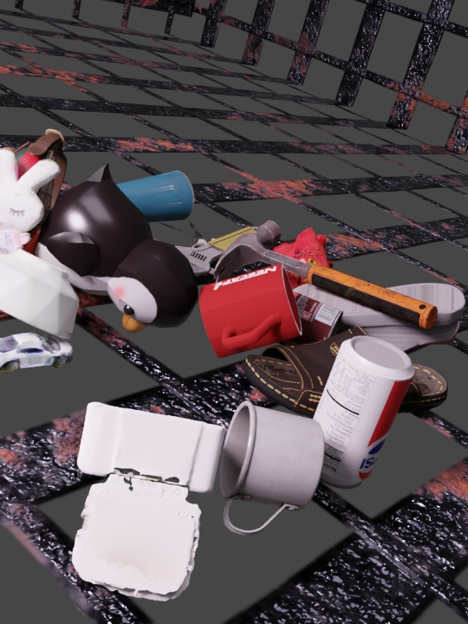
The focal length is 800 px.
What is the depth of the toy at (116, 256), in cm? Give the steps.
Edge pixels: (35, 253), (183, 253)
Actual size ≈ 16.6 cm
Size in the image = 183 - 35 = 148 px
Depth = focal length * actual size / size in the image = 800 * 16.6 / 148 = 89.7 cm
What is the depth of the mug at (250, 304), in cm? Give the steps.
Edge pixels: (202, 322), (295, 297)
Actual size ≈ 10.7 cm
Size in the image = sqrt((295 - 202)^2 + (322 - 297)^2) = 96 px
Depth = focal length * actual size / size in the image = 800 * 10.7 / 96 = 89.2 cm
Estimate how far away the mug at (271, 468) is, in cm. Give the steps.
Edge pixels: (246, 401), (246, 535)
Actual size ≈ 11.4 cm
Size in the image = 535 - 401 = 134 px
Depth = focal length * actual size / size in the image = 800 * 11.4 / 134 = 68.1 cm
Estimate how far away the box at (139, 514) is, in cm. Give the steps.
Edge pixels: (161, 414), (128, 596)
Actual size ≈ 14.1 cm
Size in the image = sqrt((161 - 128)^2 + (596 - 414)^2) = 185 px
Depth = focal length * actual size / size in the image = 800 * 14.1 / 185 = 61.0 cm
